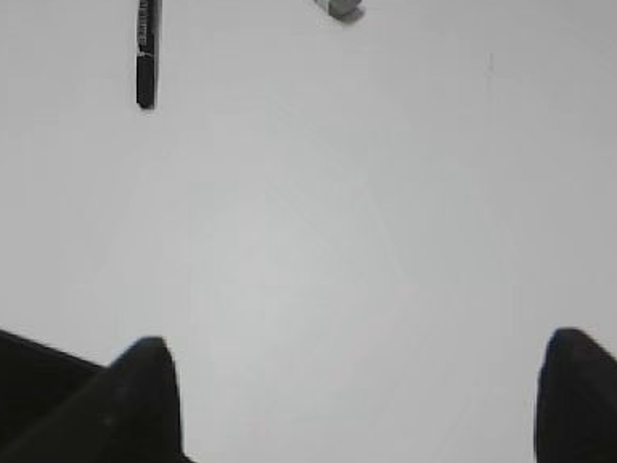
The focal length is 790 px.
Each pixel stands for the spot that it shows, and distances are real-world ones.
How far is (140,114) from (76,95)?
3.5 centimetres

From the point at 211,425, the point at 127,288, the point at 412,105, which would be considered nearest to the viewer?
the point at 211,425

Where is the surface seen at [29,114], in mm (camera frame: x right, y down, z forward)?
(-138, -58, 407)

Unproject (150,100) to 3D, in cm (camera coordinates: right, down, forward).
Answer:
(-7.9, -6.6, 40.3)

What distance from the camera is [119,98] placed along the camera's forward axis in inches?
16.05

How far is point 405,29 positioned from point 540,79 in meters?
0.08

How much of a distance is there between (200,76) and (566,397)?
0.34 m

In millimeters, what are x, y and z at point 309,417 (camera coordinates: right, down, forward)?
(0, 78, 332)

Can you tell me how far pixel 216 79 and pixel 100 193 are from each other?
0.08 meters

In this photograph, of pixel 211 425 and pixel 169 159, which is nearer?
pixel 211 425

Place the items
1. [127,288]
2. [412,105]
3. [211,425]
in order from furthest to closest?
[412,105]
[127,288]
[211,425]

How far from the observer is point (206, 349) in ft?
1.14

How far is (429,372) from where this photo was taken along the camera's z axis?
33.6cm

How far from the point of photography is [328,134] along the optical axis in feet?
1.28

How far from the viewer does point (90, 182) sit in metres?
0.39

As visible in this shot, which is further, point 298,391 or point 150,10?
point 150,10

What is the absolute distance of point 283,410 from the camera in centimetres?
33.4

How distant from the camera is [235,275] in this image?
362 millimetres

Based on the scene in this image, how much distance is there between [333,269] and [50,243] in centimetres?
13.1

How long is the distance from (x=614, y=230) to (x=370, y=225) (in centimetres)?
11.4

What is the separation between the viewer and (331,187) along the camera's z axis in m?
0.38

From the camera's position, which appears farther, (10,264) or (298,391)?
(10,264)

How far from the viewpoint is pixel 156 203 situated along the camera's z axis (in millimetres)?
381
